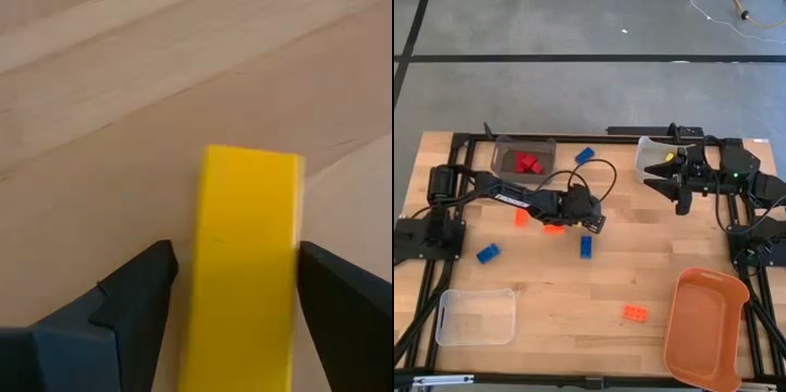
Q1. What depth does the camera see the yellow block at (240,261) at? Tell me briefly.
A1. 3.7 inches.

Q2. How far to the side of the end effector does the yellow block at (240,261) lie? Tell me briefly.
A2. From here, 0.1 inches to the right.

